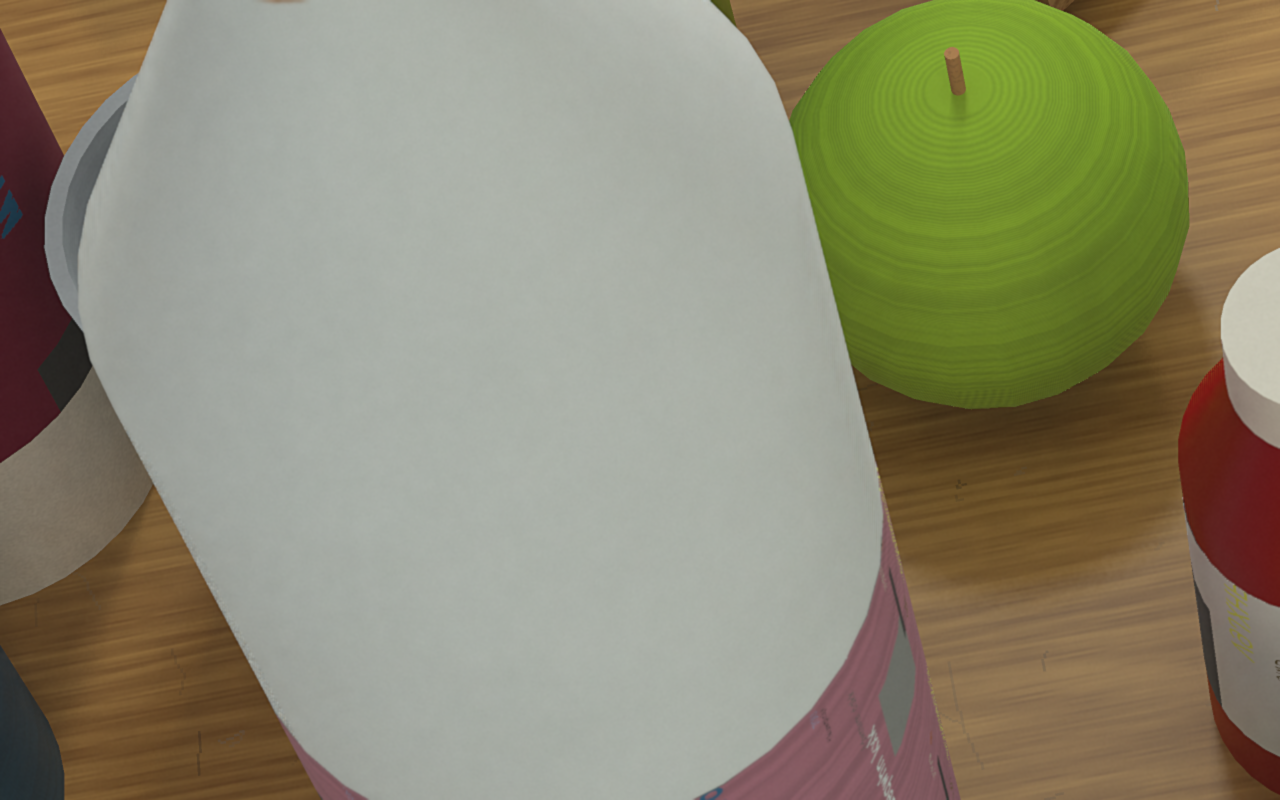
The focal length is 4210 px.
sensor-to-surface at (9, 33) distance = 83.6 centimeters
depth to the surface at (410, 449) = 47.3 centimeters
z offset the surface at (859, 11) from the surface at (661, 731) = 27.5 centimeters
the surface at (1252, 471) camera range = 62.7 centimeters
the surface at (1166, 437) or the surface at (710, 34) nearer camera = the surface at (710, 34)
